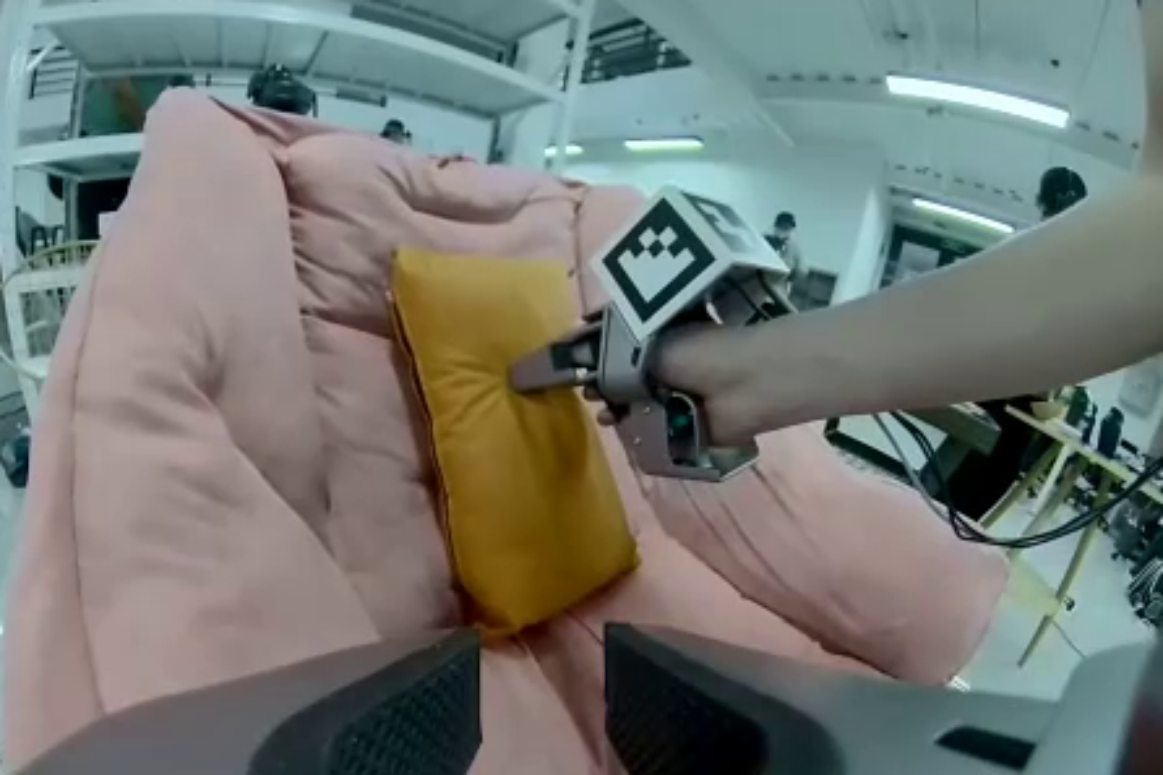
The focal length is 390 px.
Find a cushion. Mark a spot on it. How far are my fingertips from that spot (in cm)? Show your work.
Where the fingertips would meet: at (573, 613), depth ≈ 11.0 cm
Cushion: at (512, 450), depth ≈ 31.9 cm
Forward = object depth − fingertip depth = 31.9 − 11.0 = 20.9 cm
Right of the fingertips ≈ -3.6 cm
Down from the fingertips ≈ -3.8 cm
Straight-line distance = √(forward² + right² + down²) = √(20.9² + (-3.6)² + (-3.8)²) = 21.5 cm
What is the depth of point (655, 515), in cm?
48.4
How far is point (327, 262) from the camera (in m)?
0.319
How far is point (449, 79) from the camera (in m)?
1.297
